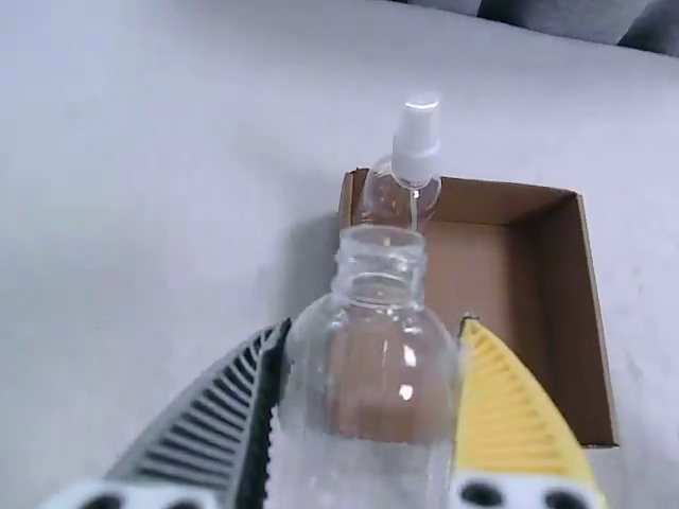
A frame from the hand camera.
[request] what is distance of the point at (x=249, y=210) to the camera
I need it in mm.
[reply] 333
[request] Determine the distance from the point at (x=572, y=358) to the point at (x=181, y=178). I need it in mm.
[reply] 286
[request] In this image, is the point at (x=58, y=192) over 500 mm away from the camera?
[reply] No.
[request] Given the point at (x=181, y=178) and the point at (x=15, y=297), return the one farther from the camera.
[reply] point at (x=181, y=178)
